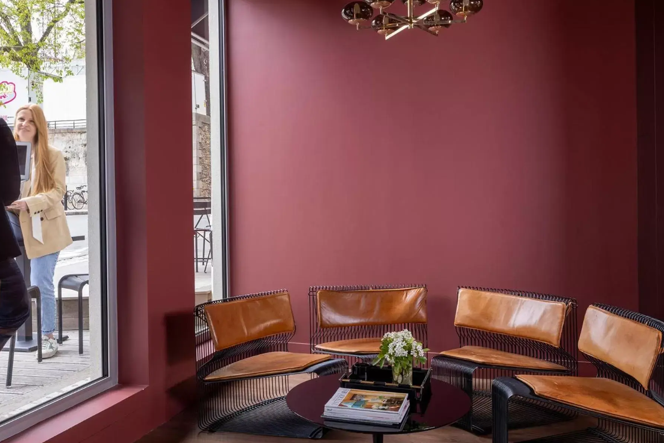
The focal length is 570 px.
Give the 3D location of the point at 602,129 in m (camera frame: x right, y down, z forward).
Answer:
(2.02, -0.68, 4.24)

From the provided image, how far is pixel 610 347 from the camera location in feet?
10.4

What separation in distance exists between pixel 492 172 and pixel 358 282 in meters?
1.40

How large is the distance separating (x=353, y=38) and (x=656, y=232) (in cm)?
268

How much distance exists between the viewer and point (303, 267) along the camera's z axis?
4.84 meters

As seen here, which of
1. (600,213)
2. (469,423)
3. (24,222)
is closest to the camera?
(24,222)

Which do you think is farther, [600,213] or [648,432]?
[600,213]

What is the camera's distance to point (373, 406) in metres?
2.61

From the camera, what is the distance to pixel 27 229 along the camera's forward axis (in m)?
2.87

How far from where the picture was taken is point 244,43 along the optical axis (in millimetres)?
4930

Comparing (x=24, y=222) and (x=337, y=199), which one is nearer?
(x=24, y=222)

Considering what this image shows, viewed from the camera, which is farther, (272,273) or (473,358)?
(272,273)

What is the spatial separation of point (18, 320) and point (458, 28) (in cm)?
365

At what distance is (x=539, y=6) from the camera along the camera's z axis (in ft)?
14.2

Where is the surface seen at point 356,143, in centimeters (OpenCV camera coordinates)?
(21, -65, 471)

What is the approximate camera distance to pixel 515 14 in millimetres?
4382

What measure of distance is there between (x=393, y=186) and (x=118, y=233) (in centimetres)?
218

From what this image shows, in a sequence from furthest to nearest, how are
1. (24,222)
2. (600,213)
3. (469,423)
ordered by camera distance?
1. (600,213)
2. (469,423)
3. (24,222)

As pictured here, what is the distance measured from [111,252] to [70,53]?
117 cm

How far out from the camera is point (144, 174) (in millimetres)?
3470

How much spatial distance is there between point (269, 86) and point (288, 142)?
513 millimetres

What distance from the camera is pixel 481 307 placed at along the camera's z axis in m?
4.09

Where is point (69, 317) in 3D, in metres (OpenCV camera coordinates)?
(-1.45, 0.53, 3.16)
